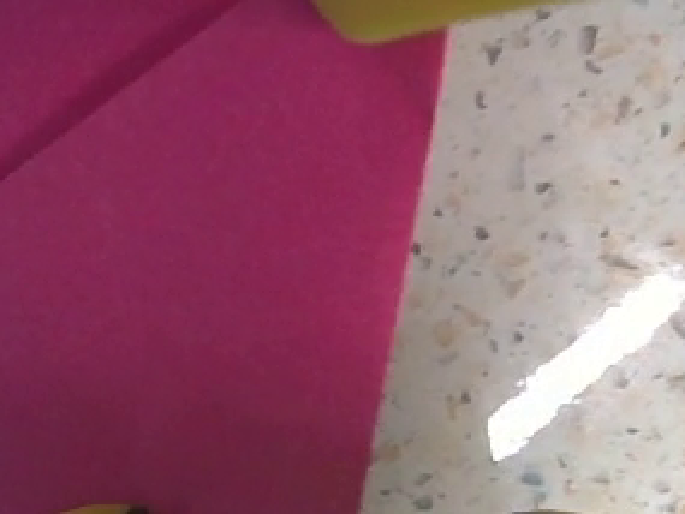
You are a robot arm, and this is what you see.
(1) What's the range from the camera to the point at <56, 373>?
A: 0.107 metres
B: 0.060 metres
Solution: A: 0.107 metres
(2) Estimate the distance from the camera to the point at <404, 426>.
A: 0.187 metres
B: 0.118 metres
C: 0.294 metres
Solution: B: 0.118 metres
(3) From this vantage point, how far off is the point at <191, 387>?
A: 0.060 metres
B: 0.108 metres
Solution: B: 0.108 metres
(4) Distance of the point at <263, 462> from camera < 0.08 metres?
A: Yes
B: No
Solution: B: No
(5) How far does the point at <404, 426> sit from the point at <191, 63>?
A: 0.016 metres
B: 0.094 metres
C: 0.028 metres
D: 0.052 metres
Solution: D: 0.052 metres
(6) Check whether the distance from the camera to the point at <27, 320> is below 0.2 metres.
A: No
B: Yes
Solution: B: Yes
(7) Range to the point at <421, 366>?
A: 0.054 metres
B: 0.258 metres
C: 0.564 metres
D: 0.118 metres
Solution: D: 0.118 metres
